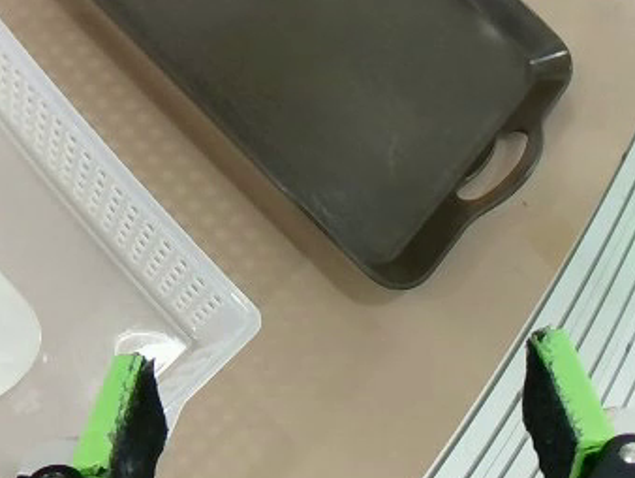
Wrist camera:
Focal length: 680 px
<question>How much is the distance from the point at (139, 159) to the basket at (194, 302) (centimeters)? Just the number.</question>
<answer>10.4</answer>
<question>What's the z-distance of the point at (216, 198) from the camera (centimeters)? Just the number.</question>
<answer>40.7</answer>
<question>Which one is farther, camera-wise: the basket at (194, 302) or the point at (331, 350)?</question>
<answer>point at (331, 350)</answer>
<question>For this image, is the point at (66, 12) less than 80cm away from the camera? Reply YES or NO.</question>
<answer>YES.</answer>
